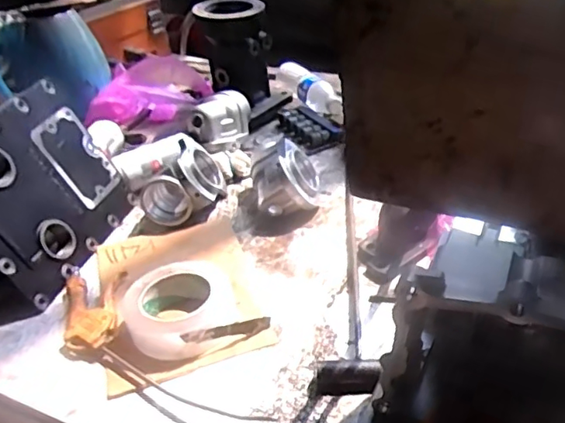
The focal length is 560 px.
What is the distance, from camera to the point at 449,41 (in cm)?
20.9

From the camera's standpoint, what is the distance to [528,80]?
20.4 cm

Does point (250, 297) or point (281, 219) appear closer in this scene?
point (250, 297)

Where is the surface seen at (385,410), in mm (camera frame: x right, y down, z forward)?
(87, 171, 456)

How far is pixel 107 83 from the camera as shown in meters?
1.190

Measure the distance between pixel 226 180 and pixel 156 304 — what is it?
294 mm

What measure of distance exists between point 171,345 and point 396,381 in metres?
0.295

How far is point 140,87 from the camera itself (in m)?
1.186

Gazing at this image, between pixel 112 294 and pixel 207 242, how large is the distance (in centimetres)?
15.0

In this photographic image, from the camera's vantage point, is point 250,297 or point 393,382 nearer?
point 393,382

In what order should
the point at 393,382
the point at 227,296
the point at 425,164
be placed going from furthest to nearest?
the point at 227,296 → the point at 393,382 → the point at 425,164

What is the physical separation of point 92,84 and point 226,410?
0.775m

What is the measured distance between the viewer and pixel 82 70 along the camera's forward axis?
44.42 inches

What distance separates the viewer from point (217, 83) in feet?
3.711

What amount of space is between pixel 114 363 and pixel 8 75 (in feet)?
2.331

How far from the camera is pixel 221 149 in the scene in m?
0.987

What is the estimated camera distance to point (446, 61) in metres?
0.215

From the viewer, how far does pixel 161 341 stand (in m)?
0.642

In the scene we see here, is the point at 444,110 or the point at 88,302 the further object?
the point at 88,302

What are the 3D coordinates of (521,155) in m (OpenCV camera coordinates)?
(0.103, -0.025, 0.228)

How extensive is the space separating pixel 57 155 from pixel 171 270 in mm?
264

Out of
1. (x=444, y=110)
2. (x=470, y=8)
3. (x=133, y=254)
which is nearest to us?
(x=470, y=8)

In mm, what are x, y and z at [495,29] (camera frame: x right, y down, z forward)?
(78, -67, 198)
